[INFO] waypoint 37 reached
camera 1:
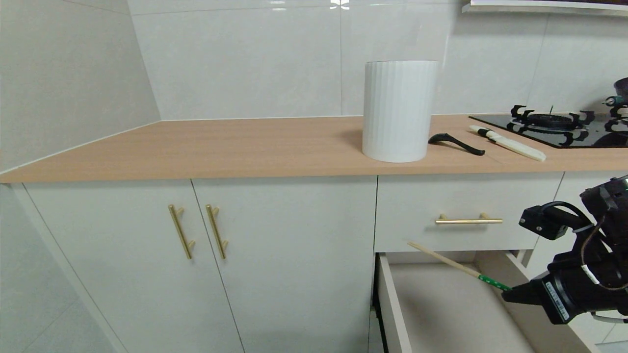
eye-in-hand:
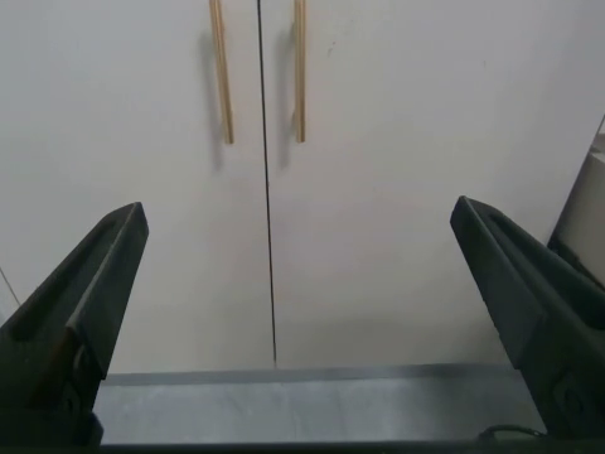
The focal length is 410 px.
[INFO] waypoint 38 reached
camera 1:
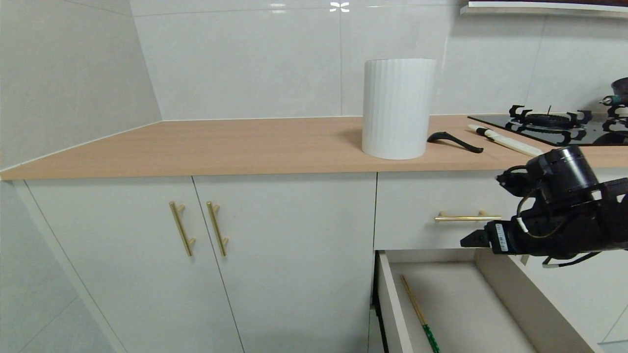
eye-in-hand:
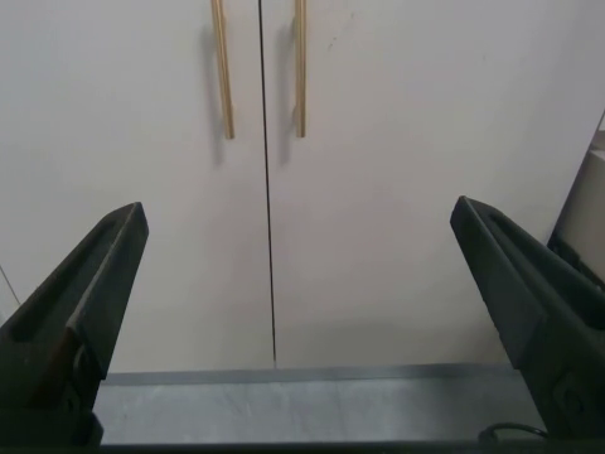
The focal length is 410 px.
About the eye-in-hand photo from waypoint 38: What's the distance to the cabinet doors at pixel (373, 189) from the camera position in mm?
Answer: 534mm
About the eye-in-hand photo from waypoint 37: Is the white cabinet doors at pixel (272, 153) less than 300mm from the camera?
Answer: no
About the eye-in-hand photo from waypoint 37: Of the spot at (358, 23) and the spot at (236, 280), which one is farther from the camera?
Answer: the spot at (236, 280)
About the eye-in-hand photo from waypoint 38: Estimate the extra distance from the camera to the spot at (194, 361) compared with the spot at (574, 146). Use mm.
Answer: 174mm
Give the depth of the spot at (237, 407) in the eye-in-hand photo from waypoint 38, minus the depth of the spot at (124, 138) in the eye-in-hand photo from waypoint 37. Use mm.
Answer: 316mm
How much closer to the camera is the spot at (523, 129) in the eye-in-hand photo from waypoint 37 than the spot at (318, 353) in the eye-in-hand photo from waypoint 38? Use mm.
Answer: 209mm
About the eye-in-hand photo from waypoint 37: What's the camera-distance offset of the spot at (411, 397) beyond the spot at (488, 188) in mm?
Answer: 274mm
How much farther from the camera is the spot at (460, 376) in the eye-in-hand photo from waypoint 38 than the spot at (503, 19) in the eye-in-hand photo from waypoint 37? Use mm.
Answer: 422mm
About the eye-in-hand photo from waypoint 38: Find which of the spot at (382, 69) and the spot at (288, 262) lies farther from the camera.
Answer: the spot at (288, 262)
